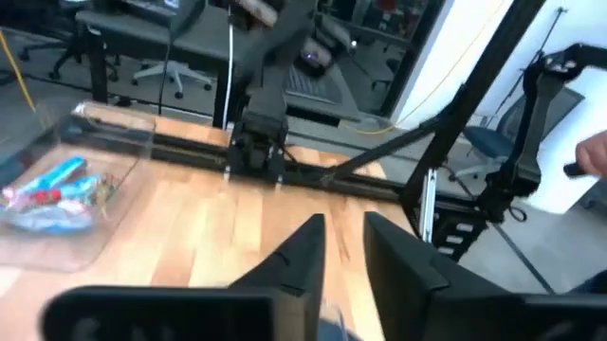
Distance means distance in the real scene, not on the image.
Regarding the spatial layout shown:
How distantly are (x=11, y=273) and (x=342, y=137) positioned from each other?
8.667 ft

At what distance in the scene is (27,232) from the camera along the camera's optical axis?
40.2cm

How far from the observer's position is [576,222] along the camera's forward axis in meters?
2.968

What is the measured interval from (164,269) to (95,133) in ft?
1.088

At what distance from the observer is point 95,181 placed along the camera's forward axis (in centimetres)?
47.2

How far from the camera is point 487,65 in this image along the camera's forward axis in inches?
21.18

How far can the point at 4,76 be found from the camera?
2.214 metres

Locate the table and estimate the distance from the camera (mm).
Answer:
(204, 213), 529 mm

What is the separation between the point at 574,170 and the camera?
0.538 metres

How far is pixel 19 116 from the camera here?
1904 mm

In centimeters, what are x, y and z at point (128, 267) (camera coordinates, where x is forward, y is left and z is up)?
(40.8, 23.8, -12.6)

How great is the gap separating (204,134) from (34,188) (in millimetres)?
345

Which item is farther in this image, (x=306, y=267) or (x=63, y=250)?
(x=63, y=250)

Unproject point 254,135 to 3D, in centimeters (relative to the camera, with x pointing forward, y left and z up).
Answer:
(60.3, 10.1, 7.4)

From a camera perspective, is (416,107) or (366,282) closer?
(366,282)

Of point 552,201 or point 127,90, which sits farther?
point 552,201

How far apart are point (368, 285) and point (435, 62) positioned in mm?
3043

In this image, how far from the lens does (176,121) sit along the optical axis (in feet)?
2.449
